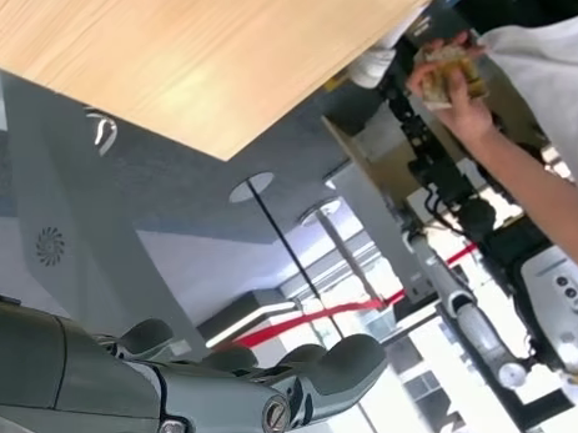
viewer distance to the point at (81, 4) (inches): 15
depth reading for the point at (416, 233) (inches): 84
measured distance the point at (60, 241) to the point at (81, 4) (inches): 35
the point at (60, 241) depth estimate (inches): 46
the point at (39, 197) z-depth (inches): 47
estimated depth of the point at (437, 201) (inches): 84
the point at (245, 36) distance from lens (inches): 21
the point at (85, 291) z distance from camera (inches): 44
